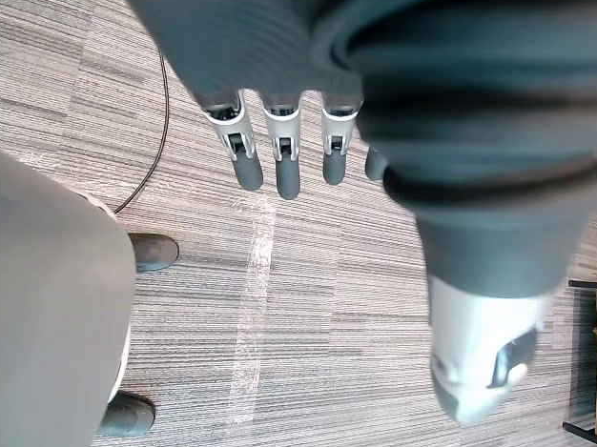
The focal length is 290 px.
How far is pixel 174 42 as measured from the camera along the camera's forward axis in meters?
0.066

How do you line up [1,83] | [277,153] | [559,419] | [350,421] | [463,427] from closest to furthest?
[277,153]
[1,83]
[350,421]
[463,427]
[559,419]

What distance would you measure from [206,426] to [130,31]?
28.30 inches

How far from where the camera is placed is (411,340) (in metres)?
0.726

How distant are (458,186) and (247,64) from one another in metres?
0.055

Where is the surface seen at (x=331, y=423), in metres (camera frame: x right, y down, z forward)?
(0.073, 0.441, 0.624)

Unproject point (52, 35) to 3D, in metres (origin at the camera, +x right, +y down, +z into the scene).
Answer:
(-0.395, -0.302, 0.477)

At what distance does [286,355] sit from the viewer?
59.1 cm

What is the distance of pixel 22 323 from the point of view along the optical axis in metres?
0.129

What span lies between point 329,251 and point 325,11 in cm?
60.3

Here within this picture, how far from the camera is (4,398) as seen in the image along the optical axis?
0.389 feet

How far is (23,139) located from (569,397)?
1760 mm

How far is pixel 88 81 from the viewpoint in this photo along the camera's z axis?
490mm

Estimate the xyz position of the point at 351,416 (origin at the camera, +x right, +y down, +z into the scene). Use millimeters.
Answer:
(121, 439, 643)

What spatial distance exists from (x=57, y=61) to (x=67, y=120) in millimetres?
96

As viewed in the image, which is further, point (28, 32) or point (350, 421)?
point (350, 421)

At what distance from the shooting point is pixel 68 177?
1.547 ft

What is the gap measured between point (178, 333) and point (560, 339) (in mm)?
1297

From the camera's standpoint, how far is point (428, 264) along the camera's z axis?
0.065 metres

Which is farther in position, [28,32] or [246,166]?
[28,32]

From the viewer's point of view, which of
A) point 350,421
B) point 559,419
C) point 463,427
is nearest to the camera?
point 350,421

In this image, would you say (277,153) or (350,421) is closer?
(277,153)

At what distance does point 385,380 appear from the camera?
68.7cm
